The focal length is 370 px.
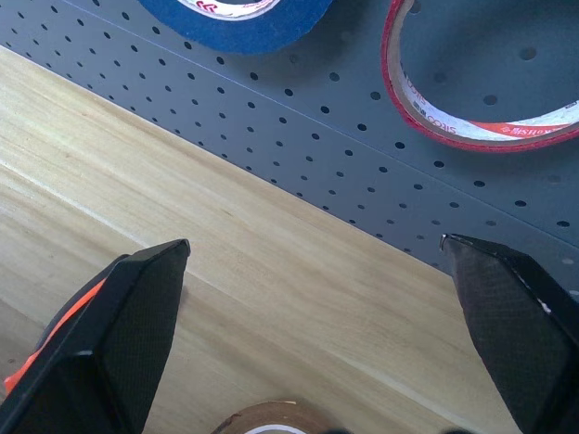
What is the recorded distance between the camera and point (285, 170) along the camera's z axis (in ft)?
0.93

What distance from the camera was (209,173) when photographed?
1.008ft

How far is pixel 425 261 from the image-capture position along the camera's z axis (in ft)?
0.96

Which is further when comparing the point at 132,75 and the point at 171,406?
the point at 132,75

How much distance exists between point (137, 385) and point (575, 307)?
83mm

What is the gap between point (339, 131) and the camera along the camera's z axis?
22.3 centimetres

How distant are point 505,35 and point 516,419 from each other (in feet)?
0.43

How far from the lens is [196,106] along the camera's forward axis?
0.886 ft

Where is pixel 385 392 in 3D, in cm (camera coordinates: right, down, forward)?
(6.5, 12.0, 24.8)

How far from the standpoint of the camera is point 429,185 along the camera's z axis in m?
0.23

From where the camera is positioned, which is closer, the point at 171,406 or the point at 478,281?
the point at 478,281

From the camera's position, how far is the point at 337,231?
299mm

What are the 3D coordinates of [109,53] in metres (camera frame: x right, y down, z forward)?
(-0.134, -0.122, 0.268)

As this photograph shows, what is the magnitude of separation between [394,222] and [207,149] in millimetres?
165

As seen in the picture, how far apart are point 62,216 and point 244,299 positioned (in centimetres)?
15.3

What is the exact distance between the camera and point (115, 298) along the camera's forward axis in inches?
2.66

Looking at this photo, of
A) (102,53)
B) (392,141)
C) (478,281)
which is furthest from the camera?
(102,53)

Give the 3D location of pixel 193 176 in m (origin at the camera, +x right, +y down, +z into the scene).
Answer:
(-0.080, -0.034, 0.304)

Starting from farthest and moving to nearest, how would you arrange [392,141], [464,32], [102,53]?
[102,53] → [392,141] → [464,32]

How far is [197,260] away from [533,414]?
235 millimetres

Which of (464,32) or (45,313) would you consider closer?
(464,32)

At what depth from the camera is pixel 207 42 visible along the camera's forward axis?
0.592ft

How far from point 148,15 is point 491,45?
0.19 meters
